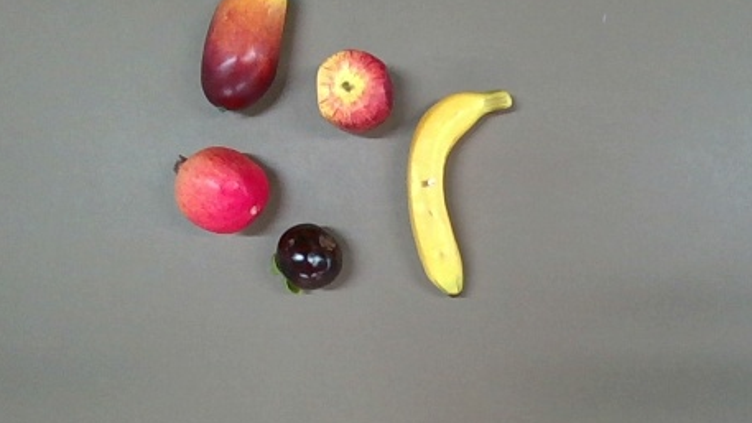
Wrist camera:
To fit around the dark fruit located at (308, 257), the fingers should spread 60 mm.
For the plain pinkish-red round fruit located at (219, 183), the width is 79 mm.
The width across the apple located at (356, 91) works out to 63 mm.
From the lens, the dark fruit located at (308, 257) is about 568 mm away.
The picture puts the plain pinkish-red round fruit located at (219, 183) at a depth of 550 mm.
